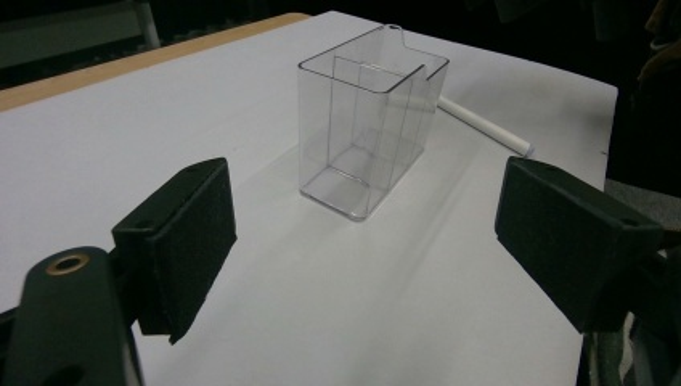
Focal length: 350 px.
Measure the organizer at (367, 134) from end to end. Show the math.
True size ≈ 16.0 cm
Endpoints: (330, 207), (386, 24)
Apparent size = √((386 - 330)² + (207 - 24)²) = 191 px
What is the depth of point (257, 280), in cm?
21.6
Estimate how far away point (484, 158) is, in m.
0.34
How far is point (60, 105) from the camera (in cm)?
35.5
